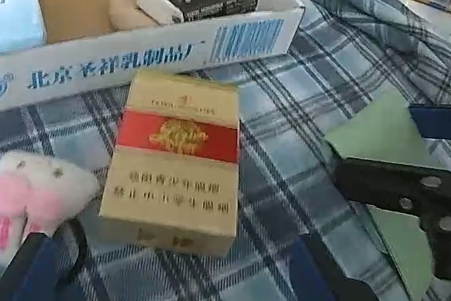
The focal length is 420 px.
Which of the red-gold cigarette pack seen at <174, 161> or the beige puff seen at <122, 7> would a ball rolled straight from the camera at constant speed hit first, if aimed at each in turn?
Answer: The red-gold cigarette pack.
Would turning the camera left swing it away from or toward the green folded cloth seen at <378, 139>?
Answer: Away from.
Drag the white cardboard box seen at <100, 73> horizontally toward the nearest side edge of the frame. Which of its sides is at the back, left or right?
Answer: Right.
Which direction, left or right, would you tug the white cardboard box seen at <100, 73> to get it nearer the middle of the image?
Answer: Right.
To centre the blue tissue pack seen at <3, 8>, which direction would be productive to pan, left or right?
Answer: Left.
Which way, rightward or leftward in the camera's view, must the beige puff seen at <122, 7> be slid to knock into the blue tissue pack seen at <3, 8>?
Answer: Leftward.
